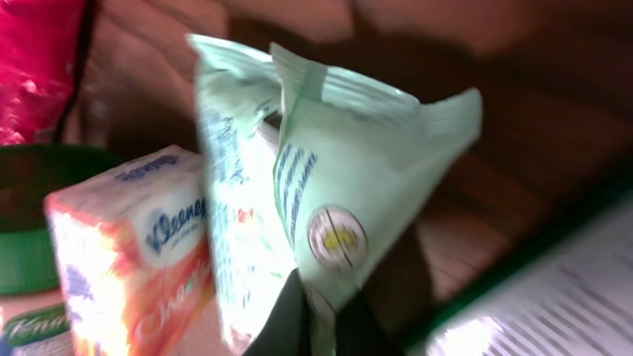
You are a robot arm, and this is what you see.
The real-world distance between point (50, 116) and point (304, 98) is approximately 13 centimeters.
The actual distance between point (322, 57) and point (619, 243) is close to 9 centimeters.
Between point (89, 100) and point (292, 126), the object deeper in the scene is point (89, 100).
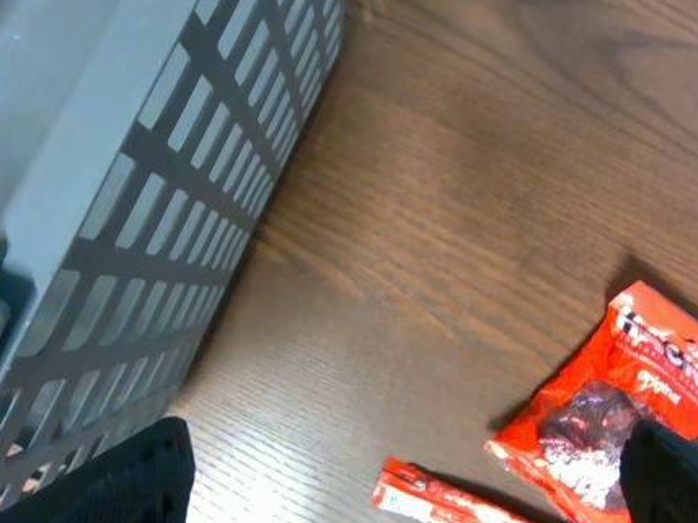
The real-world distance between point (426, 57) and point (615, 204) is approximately 18 centimeters.
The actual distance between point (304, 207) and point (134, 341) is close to 19 centimeters.
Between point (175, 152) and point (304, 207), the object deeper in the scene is point (304, 207).
